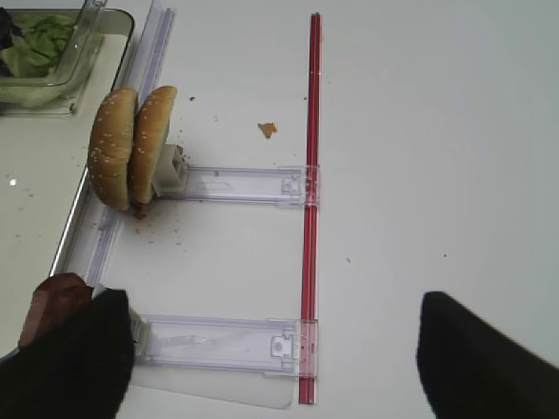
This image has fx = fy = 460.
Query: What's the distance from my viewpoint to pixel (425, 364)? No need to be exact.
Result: 12 cm
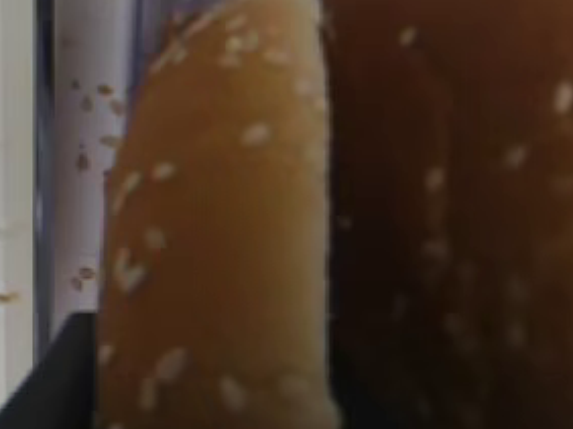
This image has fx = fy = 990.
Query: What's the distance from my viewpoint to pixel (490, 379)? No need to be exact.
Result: 11 cm
